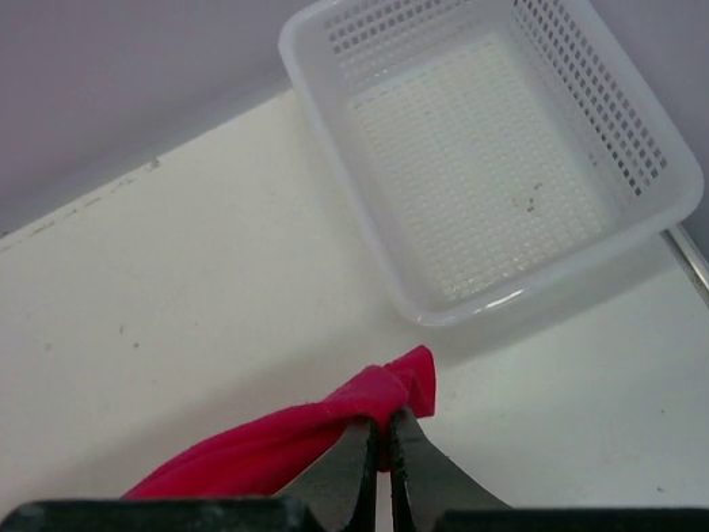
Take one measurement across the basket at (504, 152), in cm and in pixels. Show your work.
Real size ≈ 26.2 cm
Edge pixels: (346, 185), (625, 55)
Apparent size = sqrt((625 - 346)^2 + (185 - 55)^2) = 308 px
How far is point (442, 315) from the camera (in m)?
0.425
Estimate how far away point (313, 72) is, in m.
0.526
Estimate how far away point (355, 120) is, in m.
0.590
